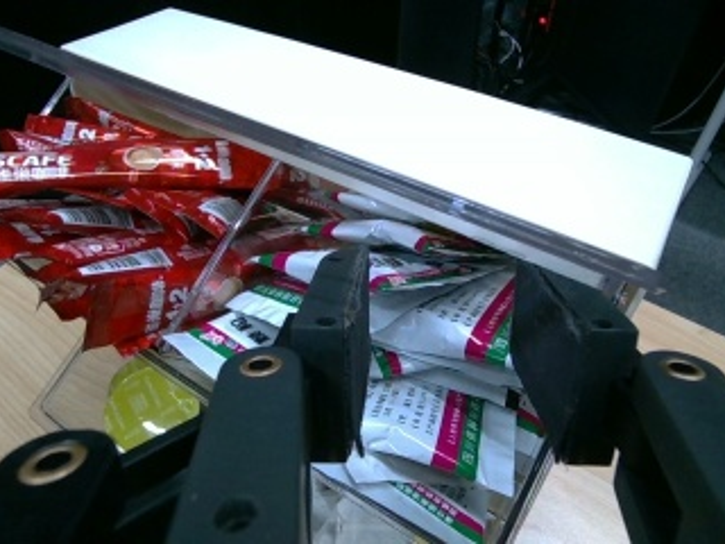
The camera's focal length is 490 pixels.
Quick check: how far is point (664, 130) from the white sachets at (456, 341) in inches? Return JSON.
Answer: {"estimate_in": 74.8}
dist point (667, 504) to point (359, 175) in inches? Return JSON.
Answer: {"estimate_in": 5.2}
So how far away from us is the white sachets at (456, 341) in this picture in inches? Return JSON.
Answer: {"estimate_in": 6.1}
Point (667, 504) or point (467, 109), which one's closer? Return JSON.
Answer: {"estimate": "point (667, 504)"}
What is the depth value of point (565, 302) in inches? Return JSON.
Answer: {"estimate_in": 3.1}
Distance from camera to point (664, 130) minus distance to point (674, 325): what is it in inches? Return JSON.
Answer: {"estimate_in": 49.0}
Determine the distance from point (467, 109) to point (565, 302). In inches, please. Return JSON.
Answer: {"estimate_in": 4.9}
